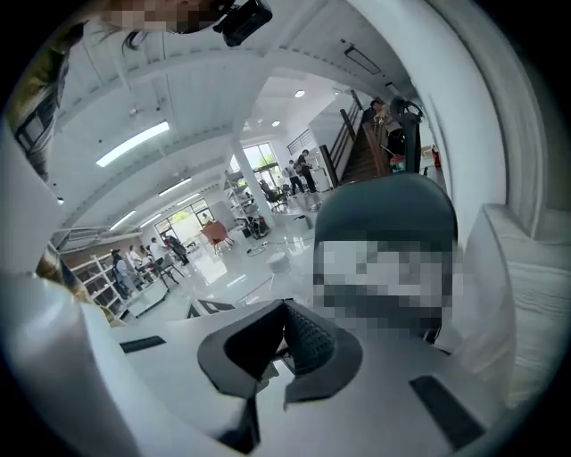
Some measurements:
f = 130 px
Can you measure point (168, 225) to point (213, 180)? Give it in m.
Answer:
2.300 m.
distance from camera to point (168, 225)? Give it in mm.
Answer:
3895 mm.
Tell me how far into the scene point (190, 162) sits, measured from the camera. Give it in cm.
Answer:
291.6 cm.
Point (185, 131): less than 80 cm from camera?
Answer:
No.
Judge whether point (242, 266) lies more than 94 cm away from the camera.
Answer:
Yes.
